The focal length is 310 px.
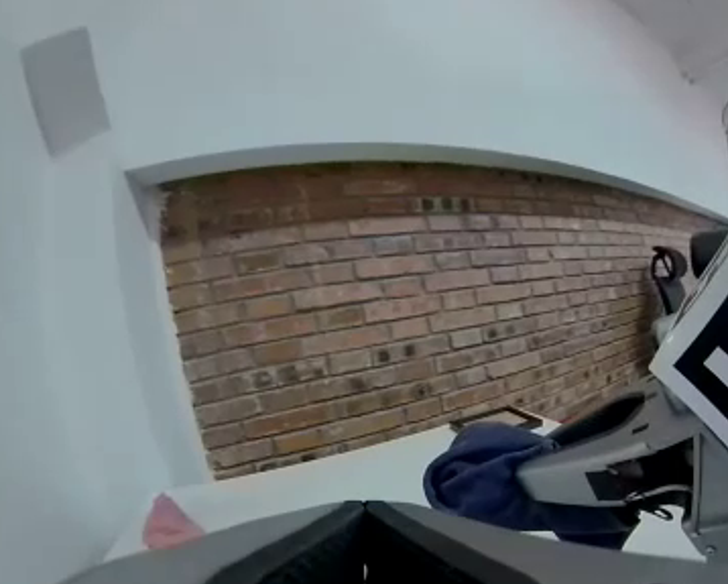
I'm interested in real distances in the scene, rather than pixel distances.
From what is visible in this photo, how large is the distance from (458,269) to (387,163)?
1.217 feet

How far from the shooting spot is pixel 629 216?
1.245 m

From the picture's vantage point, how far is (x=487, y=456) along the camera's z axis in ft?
0.593

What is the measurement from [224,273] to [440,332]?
1.963 ft

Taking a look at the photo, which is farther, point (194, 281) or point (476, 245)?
point (476, 245)

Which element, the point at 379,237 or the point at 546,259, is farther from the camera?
the point at 546,259

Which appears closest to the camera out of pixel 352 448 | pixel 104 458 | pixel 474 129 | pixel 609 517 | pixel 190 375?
pixel 609 517

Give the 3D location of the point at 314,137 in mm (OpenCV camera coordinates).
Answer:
(-109, -350, 671)

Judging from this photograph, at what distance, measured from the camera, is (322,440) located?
2.375ft

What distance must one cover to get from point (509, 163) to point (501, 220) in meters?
0.183

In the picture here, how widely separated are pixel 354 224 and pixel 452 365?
1.586ft

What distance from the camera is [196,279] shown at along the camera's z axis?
700 millimetres

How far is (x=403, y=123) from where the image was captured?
742 millimetres

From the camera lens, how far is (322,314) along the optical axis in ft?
2.537

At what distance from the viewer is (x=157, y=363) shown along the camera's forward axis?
561 millimetres

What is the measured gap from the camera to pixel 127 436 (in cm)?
43.6

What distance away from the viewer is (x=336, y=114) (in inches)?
27.25

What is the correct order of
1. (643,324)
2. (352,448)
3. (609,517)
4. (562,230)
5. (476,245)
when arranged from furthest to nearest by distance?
(643,324), (562,230), (476,245), (352,448), (609,517)

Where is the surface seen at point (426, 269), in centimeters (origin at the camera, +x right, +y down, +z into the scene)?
(17.6, -6.6, 87.3)

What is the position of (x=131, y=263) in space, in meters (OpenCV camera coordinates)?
(-0.466, -0.075, 0.540)

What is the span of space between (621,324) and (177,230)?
1.667 metres

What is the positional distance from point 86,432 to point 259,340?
424mm

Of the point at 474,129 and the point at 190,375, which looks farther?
the point at 474,129
